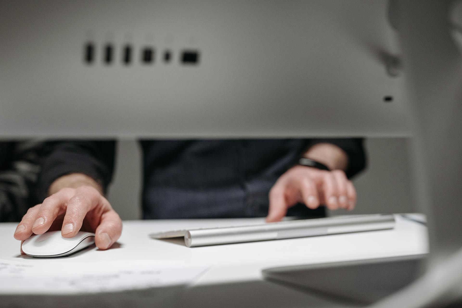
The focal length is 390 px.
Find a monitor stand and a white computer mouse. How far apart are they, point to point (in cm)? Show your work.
Monitor stand: pixel (351, 277), depth ≈ 41.0 cm
White computer mouse: pixel (56, 244), depth ≈ 47.3 cm
Offset in the image plane ≈ 33.5 cm
Depth offset = 47.3 − 41.0 = 6.3 cm
Distance = √(offset in the image plane² + depth offset²) = √(33.5² + 6.3²) = 34.1 cm
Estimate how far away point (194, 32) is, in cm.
46.1
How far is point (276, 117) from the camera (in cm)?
50.3
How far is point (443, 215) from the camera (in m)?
0.385
